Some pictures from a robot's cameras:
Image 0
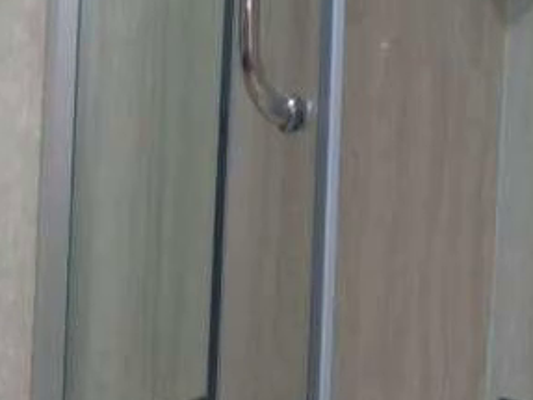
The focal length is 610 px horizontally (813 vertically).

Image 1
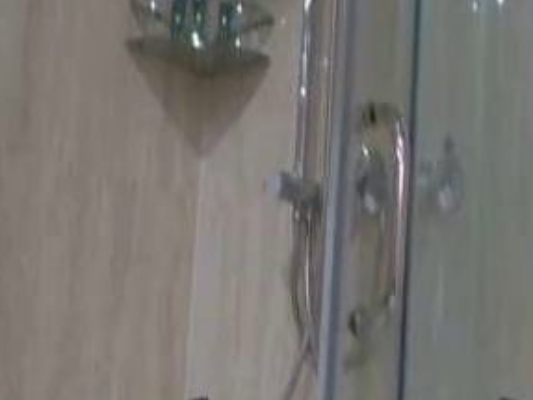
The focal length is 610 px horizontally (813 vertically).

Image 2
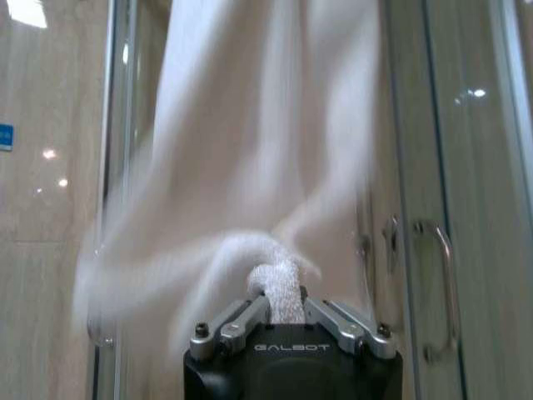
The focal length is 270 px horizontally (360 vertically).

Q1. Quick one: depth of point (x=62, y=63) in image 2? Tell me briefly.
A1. Maybe 31.6 inches.

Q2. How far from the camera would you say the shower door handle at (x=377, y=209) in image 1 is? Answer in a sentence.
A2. The depth is 21.1 inches.

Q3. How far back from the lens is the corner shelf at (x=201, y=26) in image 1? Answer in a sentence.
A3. The depth is 52.5 inches.

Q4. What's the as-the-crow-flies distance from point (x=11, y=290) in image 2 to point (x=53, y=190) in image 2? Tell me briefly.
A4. Roughly 8.5 inches in a straight line.

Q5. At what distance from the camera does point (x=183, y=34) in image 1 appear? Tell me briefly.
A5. 52.3 inches or so.

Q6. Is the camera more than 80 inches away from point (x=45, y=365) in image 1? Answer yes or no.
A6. no

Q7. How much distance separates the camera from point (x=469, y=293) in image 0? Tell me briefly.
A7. Depth: 45.3 inches.

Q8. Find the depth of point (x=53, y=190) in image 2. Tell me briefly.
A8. 30.1 inches or so.

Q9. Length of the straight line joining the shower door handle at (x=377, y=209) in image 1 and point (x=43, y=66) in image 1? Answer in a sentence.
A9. I get 34.3 inches.

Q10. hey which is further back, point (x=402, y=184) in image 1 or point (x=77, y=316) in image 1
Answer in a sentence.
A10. Point (x=77, y=316) in image 1 is the more distant one.

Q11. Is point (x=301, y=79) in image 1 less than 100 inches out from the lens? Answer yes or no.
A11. yes

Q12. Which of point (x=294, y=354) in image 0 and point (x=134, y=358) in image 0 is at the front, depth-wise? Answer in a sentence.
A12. That's point (x=294, y=354) in image 0.

